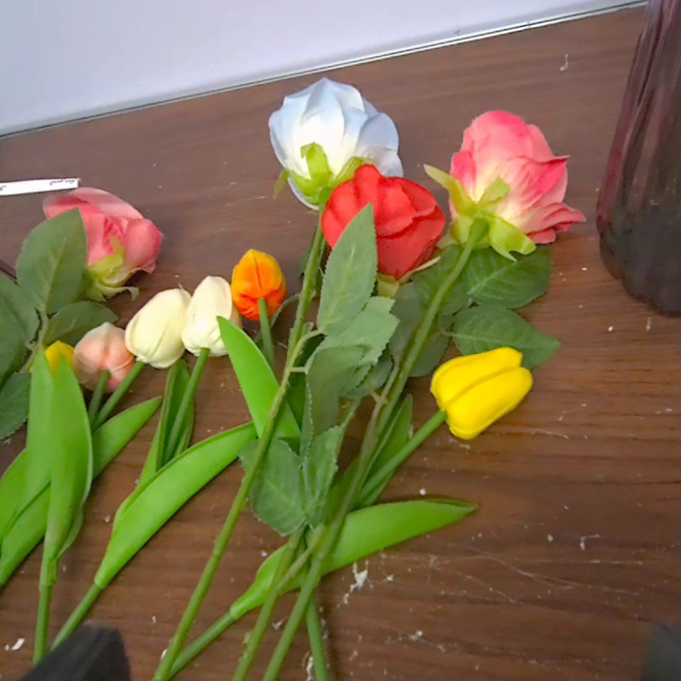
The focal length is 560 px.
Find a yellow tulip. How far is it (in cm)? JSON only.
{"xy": [481, 383], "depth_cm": 25.6}
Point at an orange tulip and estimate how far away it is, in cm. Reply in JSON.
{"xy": [258, 275], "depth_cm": 34.2}
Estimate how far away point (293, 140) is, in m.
0.346
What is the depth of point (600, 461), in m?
0.252
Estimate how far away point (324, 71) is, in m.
0.546
